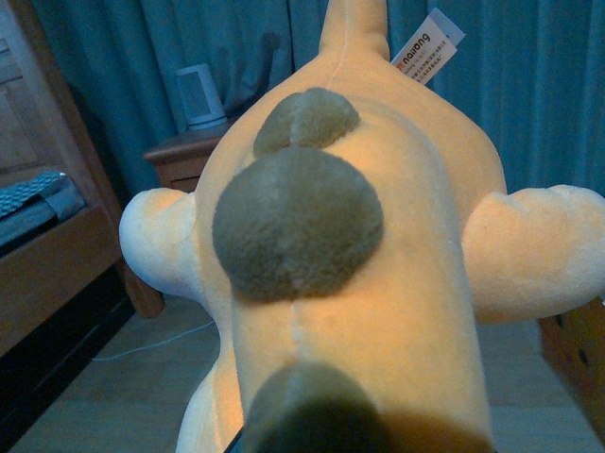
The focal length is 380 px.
How far is pixel (x=161, y=254) from where the picture was taken? Depth: 14.1 cm.
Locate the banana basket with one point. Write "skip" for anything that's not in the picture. skip
Distance of pixel (x=469, y=177) from the lens? Around 11.8 cm.
